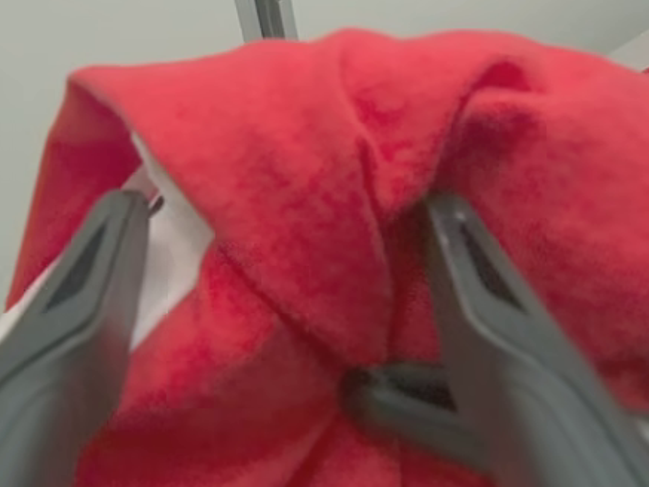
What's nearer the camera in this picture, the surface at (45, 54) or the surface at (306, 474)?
surface at (306, 474)
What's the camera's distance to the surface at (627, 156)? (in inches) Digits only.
3.7
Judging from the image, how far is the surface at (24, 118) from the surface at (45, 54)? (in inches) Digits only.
2.3
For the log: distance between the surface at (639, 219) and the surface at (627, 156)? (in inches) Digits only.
0.3
